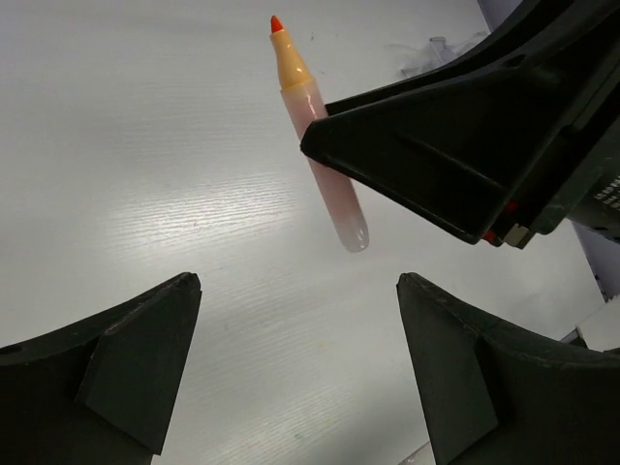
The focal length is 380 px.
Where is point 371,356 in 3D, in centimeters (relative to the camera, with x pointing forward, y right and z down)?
(40.1, 6.2, 12.5)

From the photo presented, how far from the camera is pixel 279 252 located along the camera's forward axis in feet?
1.249

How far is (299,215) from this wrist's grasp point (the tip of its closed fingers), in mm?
258

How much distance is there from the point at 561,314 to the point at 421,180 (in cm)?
58.6

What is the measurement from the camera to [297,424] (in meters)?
0.342

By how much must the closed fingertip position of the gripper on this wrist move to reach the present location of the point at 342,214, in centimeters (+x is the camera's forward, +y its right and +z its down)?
(1.9, 1.9, -2.7)

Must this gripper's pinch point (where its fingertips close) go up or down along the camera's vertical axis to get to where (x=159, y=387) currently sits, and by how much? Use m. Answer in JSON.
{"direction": "down", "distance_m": 0.028}

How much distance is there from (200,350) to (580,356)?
300mm

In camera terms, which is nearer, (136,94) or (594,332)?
(136,94)

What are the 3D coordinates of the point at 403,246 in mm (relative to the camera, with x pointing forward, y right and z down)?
(466, 111, 10)

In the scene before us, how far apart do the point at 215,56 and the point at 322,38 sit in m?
0.162

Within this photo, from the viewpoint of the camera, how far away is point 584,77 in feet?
0.403

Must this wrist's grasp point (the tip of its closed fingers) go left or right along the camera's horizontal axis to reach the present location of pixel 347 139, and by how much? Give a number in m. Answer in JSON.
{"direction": "right", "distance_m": 0.019}

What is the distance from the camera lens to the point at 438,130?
0.141 meters

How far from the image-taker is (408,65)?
0.559 m

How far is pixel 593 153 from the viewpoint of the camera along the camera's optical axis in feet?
0.429

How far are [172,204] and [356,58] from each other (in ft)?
1.108

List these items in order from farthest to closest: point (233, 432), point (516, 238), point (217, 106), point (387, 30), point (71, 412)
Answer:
point (387, 30) > point (217, 106) > point (233, 432) > point (516, 238) > point (71, 412)

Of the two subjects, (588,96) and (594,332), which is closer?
(588,96)

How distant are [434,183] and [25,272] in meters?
0.291

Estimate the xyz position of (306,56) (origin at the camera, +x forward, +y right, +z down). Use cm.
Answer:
(47.2, -0.8, -22.7)

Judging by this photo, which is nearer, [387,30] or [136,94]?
[136,94]

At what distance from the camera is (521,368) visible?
0.204ft

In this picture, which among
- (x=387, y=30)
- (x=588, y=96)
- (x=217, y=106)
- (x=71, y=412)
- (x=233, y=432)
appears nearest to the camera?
(x=71, y=412)

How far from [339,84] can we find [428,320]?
1.429ft

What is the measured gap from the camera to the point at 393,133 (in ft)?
0.473

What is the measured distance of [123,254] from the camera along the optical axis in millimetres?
310
